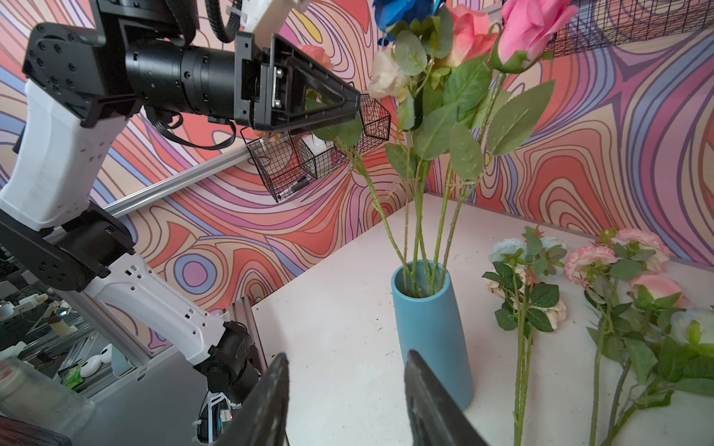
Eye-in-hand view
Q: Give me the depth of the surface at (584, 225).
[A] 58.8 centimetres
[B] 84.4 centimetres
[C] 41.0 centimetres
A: A
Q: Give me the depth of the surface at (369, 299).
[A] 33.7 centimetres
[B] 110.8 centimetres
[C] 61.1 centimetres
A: C
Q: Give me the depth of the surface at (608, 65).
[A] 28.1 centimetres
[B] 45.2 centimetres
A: B
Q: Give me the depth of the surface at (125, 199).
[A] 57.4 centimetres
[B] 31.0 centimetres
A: A
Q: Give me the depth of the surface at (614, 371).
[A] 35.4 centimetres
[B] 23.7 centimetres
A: A
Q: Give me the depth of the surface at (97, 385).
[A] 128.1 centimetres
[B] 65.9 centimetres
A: B
